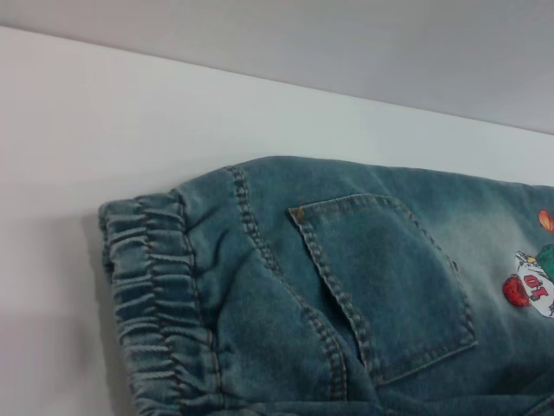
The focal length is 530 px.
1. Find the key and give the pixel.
Key not found
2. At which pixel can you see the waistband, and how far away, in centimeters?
(146, 285), 25.1 cm
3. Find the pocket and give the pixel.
(390, 285)
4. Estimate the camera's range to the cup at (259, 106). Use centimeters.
Not in view
